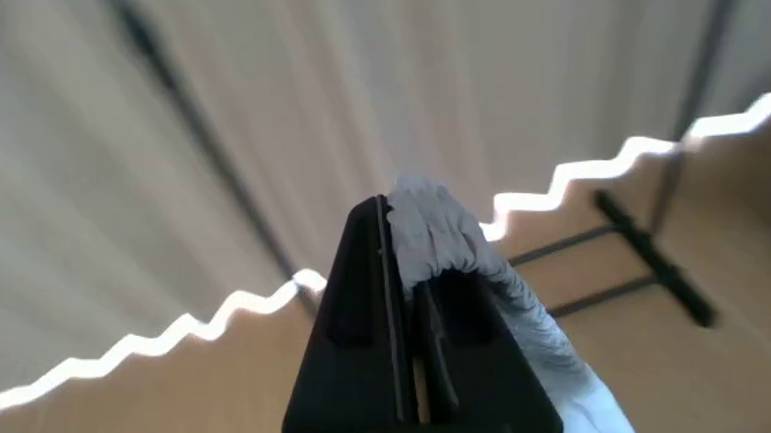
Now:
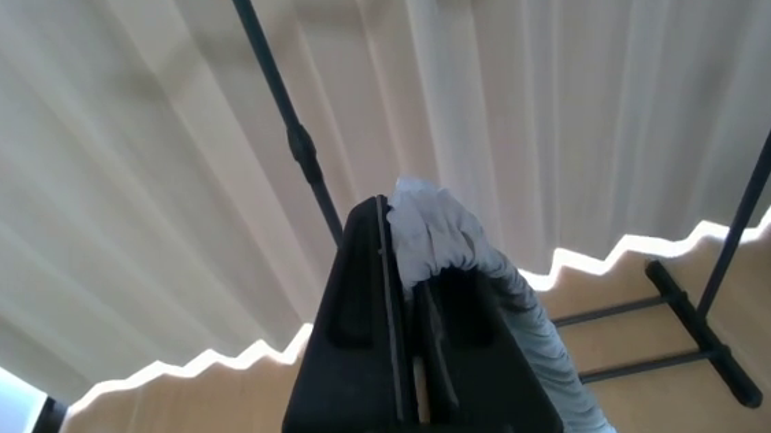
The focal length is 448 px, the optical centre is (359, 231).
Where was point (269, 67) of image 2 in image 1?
out of view
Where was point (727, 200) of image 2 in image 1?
[669, 116]
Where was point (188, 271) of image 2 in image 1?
[70, 244]
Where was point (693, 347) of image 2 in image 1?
[646, 272]
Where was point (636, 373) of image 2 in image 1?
[591, 307]
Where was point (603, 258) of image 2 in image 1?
[546, 191]
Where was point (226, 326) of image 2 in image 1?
[140, 309]
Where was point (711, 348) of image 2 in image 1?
[664, 271]
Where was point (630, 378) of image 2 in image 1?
[586, 313]
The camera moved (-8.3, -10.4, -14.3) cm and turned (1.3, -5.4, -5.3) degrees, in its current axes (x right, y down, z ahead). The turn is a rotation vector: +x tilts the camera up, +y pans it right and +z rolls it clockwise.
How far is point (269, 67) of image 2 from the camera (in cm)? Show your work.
Same point in image 1: out of view, so can't triangulate
Estimated depth ≈ 54.5 cm
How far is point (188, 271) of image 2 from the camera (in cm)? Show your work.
Same point in image 1: (70, 244)
Lens distortion: small
Without the rotation = (70, 244) rotated by (-1.3, 5.4, 5.3) degrees = (126, 230)
Shift in x = 126 - 188 = -62 px
Pixels from centre = 126 - 359 = -233 px
Depth = (focal length · move right - pixels from centre · move ahead) / shift = (448 · (-8.3) - (-233) · (-14.3)) / (-62) = (-3718.4 - 3331.9) / (-62) = -7050.3 / (-62) = 113.7 cm
